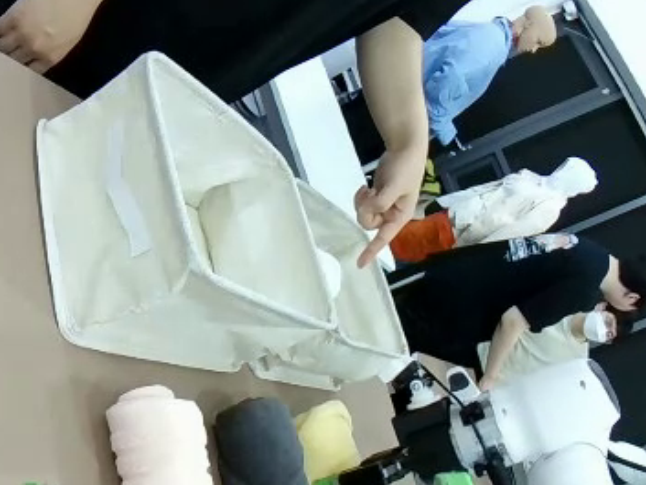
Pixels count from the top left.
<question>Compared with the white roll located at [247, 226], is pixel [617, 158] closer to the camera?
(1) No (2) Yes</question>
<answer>1</answer>
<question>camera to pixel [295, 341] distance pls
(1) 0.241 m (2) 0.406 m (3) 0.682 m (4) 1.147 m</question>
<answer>3</answer>
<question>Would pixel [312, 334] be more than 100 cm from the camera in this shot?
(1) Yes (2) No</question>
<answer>2</answer>
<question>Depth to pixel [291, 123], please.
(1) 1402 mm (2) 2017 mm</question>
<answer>1</answer>
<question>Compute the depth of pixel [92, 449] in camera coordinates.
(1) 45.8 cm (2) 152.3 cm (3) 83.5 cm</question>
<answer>1</answer>
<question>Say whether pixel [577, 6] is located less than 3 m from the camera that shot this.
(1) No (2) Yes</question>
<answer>1</answer>
